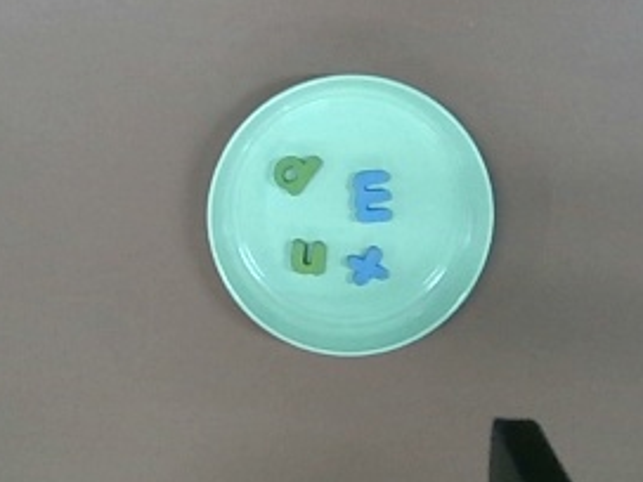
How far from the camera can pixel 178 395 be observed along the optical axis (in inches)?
27.47

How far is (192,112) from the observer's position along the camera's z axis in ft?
2.131

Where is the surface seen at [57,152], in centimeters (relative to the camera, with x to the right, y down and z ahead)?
(-19.1, -6.4, 65.1)

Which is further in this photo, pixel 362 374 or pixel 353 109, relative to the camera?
pixel 362 374

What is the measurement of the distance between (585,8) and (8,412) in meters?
0.517

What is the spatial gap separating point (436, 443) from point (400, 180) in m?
0.203

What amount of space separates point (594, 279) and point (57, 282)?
0.395 meters

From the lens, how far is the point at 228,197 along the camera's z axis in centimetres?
65.1

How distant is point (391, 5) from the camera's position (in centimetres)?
64.1

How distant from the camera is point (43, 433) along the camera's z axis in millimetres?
699

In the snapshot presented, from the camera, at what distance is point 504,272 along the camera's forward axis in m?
0.690

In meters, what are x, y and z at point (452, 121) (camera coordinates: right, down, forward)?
(0.090, -0.084, 0.633)

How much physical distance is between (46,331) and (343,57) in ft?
0.976

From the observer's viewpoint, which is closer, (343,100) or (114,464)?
(343,100)

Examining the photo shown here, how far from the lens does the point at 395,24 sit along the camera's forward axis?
64.4cm

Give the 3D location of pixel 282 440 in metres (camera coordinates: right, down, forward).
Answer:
(-0.030, 0.147, 0.710)

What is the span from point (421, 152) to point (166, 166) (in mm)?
184

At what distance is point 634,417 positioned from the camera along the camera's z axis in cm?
72.2

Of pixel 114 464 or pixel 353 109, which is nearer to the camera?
pixel 353 109

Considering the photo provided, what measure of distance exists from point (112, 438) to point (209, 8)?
0.328 m

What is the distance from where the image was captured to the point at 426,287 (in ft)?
2.226
